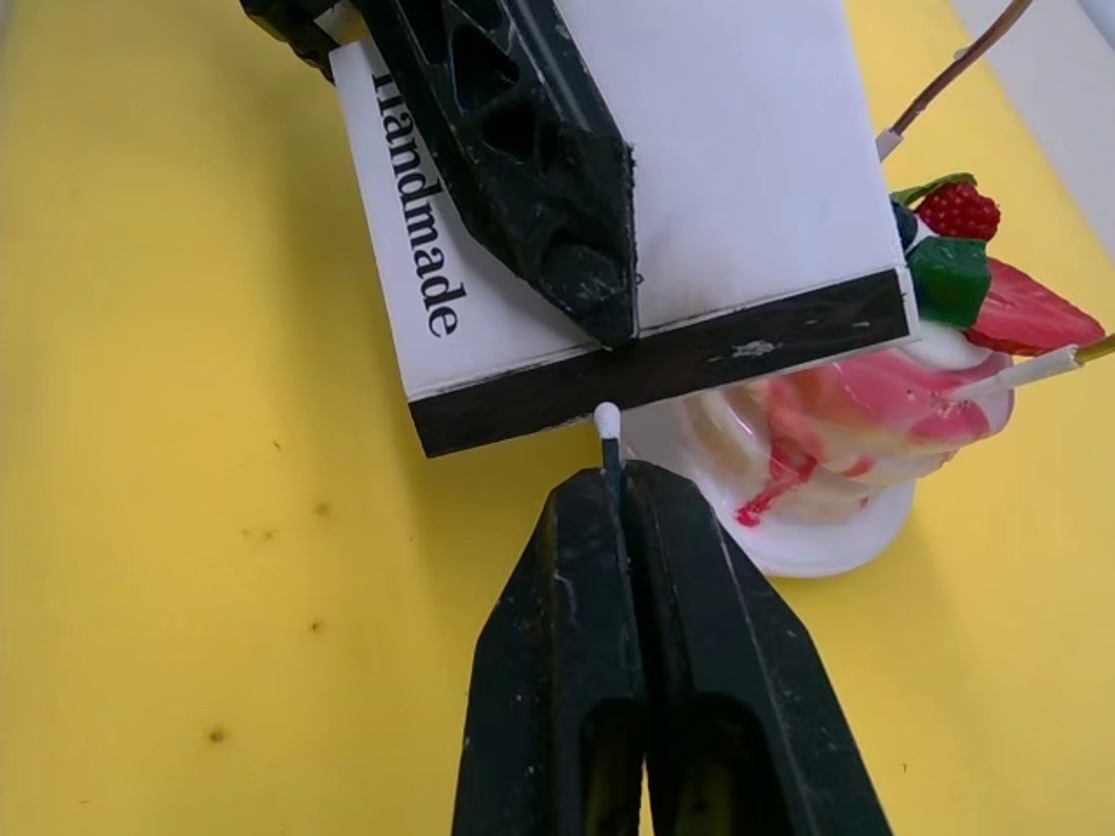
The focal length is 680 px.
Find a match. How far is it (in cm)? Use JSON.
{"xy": [608, 438], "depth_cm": 10.8}
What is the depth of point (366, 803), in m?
0.143
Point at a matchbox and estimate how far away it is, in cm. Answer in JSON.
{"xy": [750, 192], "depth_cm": 10.8}
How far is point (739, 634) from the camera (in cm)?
6.4
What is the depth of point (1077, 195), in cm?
43.4
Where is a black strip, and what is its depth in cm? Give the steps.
Location: (680, 364)
Edges: (418, 433), (900, 302)
Size in pixels = √((900 - 418)² + (433 - 302)²) = 499 px
Real size ≈ 8.3 cm
Distance from the camera = focal length × real size / size in pixels = 680 × 8.3 / 499 = 11.3 cm
